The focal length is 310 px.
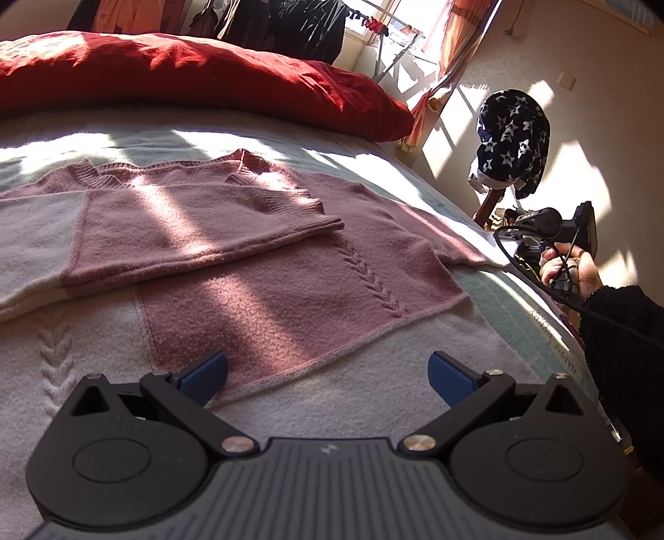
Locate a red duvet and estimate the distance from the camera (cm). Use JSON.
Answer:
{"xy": [199, 79], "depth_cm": 45.3}

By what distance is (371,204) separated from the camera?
38.1 centimetres

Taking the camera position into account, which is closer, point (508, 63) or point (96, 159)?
point (96, 159)

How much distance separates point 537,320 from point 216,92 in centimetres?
68.6

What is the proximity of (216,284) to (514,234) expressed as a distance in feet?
1.54

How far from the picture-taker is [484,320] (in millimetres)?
277

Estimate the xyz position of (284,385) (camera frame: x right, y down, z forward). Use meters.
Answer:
(-0.023, 0.054, 0.153)

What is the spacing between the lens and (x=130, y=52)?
0.36m

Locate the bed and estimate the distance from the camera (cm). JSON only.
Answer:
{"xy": [490, 291], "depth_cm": 37.2}

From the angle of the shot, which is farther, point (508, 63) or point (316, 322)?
point (508, 63)

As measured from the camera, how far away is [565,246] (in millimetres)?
352

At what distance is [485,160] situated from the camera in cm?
93.3

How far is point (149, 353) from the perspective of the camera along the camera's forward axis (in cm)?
13.2

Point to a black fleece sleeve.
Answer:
[627, 345]

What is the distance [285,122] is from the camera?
624mm

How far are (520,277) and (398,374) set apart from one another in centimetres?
43.4

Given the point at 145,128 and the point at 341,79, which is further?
the point at 341,79

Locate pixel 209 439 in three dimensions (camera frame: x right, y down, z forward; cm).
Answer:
(-2.7, 3.6, 6.1)

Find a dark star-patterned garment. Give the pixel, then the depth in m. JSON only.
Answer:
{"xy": [513, 139], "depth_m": 0.828}

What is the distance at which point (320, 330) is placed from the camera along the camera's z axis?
0.19m

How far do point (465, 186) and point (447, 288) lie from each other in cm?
153.0
